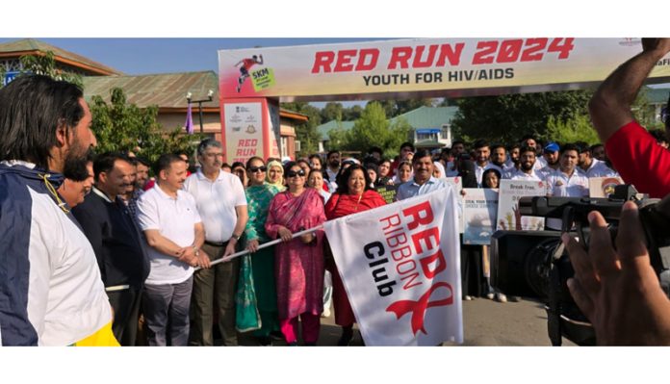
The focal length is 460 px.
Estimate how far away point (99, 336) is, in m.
1.703
